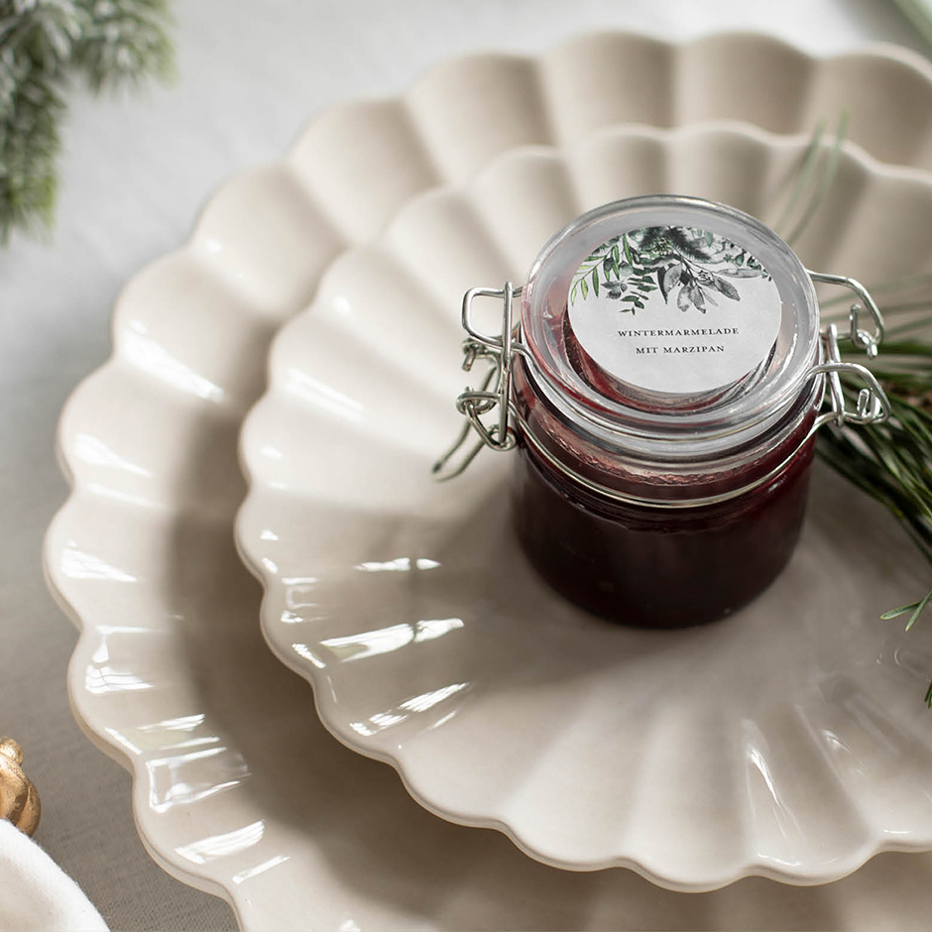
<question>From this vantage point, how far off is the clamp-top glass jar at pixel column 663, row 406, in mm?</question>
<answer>301 mm.</answer>
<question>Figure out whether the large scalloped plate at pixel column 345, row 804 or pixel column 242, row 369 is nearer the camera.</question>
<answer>The large scalloped plate at pixel column 345, row 804.</answer>
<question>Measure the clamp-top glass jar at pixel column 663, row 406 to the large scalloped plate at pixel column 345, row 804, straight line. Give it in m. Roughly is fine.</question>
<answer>0.11 m.</answer>
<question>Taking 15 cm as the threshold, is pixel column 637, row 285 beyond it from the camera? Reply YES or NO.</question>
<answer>YES.</answer>
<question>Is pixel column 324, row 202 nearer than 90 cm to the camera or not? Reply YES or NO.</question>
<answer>YES.</answer>
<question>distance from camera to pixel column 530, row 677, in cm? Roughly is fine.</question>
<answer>33 cm.</answer>
